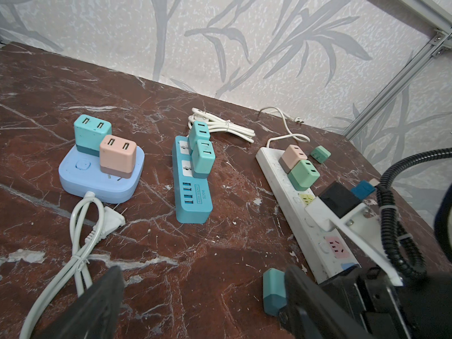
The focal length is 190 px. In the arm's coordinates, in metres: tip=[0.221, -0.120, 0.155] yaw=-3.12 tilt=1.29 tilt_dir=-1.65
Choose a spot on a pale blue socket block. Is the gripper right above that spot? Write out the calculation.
Pale blue socket block: at (199, 133)
Going straight down, the gripper lands at: (151, 331)
Gap right in the picture ~ 0.024 m
Gap up in the picture ~ 0.236 m
Picture right, in the arm's axes = (cos(yaw), sin(yaw)) = (cos(-3.12), sin(-3.12)) = (-1.000, -0.022)
Picture up, in the arm's axes = (-sin(yaw), cos(yaw)) = (0.022, -1.000)
Move = gap right * picture right + gap up * picture up = 0.024 * (-1.000, -0.022) + 0.236 * (0.022, -1.000) = (-0.019, -0.237) m
New position = tip + move = (0.221, -0.120) + (-0.019, -0.237) = (0.202, -0.357) m
Distance to move = sqrt((-0.019)**2 + (-0.237)**2) = 0.238 m
Lined up (within 0.02 m)? 0.238 >= 0.02, so no
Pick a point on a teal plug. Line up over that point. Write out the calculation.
Teal plug: at (92, 128)
Going straight down, the gripper lands at: (151, 331)
Gap right in the picture ~ -0.122 m
Gap up in the picture ~ 0.181 m
Picture right, in the arm's axes = (cos(yaw), sin(yaw)) = (cos(-3.12), sin(-3.12)) = (-1.000, -0.022)
Picture up, in the arm's axes = (-sin(yaw), cos(yaw)) = (0.022, -1.000)
Move = gap right * picture right + gap up * picture up = -0.122 * (-1.000, -0.022) + 0.181 * (0.022, -1.000) = (0.126, -0.178) m
New position = tip + move = (0.221, -0.120) + (0.126, -0.178) = (0.347, -0.298) m
Distance to move = sqrt(0.126**2 + (-0.178)**2) = 0.218 m
Lined up already (within 0.02 m)? 0.218 >= 0.02, so no
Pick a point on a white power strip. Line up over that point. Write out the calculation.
White power strip: at (329, 257)
Going straight down, the gripper lands at: (151, 331)
Gap right in the picture ~ 0.254 m
Gap up in the picture ~ 0.091 m
Picture right, in the arm's axes = (cos(yaw), sin(yaw)) = (cos(-3.12), sin(-3.12)) = (-1.000, -0.022)
Picture up, in the arm's axes = (-sin(yaw), cos(yaw)) = (0.022, -1.000)
Move = gap right * picture right + gap up * picture up = 0.254 * (-1.000, -0.022) + 0.091 * (0.022, -1.000) = (-0.252, -0.097) m
New position = tip + move = (0.221, -0.120) + (-0.252, -0.097) = (-0.031, -0.217) m
Distance to move = sqrt((-0.252)**2 + (-0.097)**2) = 0.270 m
Lined up already (within 0.02 m)? 0.270 >= 0.02, so no
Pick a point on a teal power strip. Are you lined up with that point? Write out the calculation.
Teal power strip: at (192, 192)
Going straight down, the gripper lands at: (151, 331)
Gap right in the picture ~ 0.028 m
Gap up in the picture ~ 0.154 m
Picture right, in the arm's axes = (cos(yaw), sin(yaw)) = (cos(-3.12), sin(-3.12)) = (-1.000, -0.022)
Picture up, in the arm's axes = (-sin(yaw), cos(yaw)) = (0.022, -1.000)
Move = gap right * picture right + gap up * picture up = 0.028 * (-1.000, -0.022) + 0.154 * (0.022, -1.000) = (-0.025, -0.155) m
New position = tip + move = (0.221, -0.120) + (-0.025, -0.155) = (0.196, -0.275) m
Distance to move = sqrt((-0.025)**2 + (-0.155)**2) = 0.157 m
Lined up (within 0.02 m)? 0.157 >= 0.02, so no
